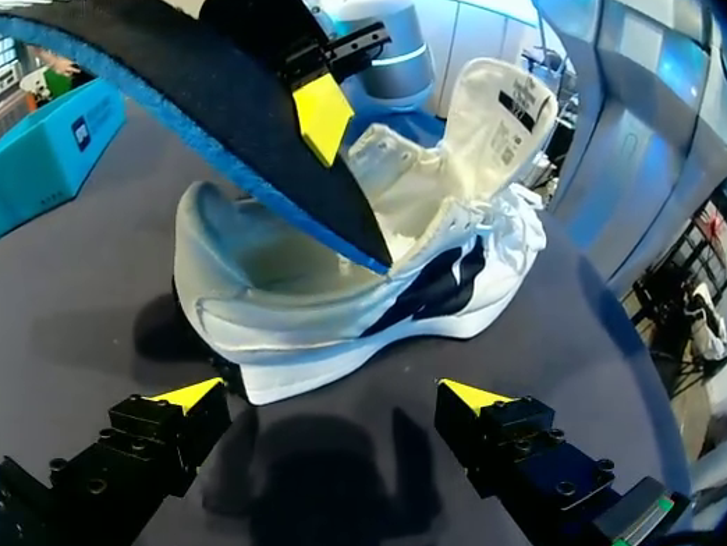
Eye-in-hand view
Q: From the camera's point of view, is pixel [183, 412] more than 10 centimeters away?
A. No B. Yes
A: A.
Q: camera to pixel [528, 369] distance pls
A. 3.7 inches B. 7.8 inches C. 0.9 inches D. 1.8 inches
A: B.
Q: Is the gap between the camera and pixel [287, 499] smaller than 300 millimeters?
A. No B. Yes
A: B.
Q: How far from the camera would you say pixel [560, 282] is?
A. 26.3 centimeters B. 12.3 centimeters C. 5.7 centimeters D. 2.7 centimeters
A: A.
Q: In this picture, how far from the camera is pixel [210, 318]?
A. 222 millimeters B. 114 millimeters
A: B.
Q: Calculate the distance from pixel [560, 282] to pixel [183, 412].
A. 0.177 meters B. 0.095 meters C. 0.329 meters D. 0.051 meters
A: C.
